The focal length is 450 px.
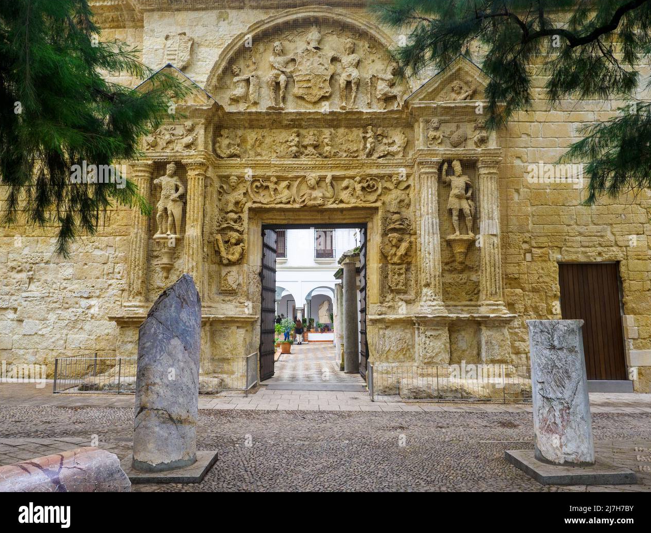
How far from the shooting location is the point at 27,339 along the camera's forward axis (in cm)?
881

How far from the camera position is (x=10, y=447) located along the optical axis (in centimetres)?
428

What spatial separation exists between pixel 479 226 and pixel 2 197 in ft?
30.7

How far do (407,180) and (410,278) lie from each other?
186cm

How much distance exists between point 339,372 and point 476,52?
25.7ft

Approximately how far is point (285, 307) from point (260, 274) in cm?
2782

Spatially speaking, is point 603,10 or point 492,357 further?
point 492,357

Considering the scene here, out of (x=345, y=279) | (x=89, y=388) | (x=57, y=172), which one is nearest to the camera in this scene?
(x=57, y=172)

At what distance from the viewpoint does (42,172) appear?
4.24 m

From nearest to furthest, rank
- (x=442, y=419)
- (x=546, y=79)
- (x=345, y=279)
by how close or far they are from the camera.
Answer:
1. (x=442, y=419)
2. (x=546, y=79)
3. (x=345, y=279)

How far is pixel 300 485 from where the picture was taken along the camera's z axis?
3377 millimetres

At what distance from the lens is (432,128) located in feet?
27.2

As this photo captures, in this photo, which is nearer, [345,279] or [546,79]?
[546,79]

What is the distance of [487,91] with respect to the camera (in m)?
5.48

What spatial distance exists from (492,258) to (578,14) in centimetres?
397

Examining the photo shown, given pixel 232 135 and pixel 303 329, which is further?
pixel 303 329

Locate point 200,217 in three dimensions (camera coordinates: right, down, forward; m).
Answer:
(-2.24, -0.87, 8.11)

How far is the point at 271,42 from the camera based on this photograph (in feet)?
29.2

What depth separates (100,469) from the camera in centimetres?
271

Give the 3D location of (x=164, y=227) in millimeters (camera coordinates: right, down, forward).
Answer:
(-2905, -713, 8221)

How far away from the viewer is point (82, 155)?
381 cm

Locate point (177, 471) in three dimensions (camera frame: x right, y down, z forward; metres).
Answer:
(-1.14, 1.58, 3.51)

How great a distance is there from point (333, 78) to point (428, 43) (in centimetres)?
419
